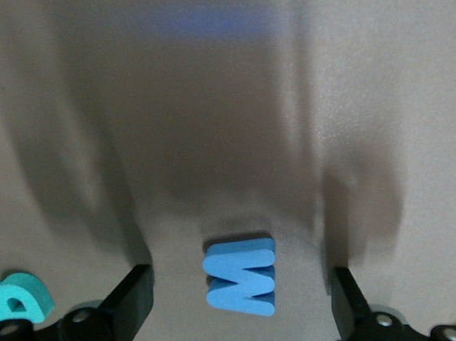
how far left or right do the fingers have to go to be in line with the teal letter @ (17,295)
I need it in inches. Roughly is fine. Left by 4 inches
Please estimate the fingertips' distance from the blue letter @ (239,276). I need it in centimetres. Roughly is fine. 3 centimetres
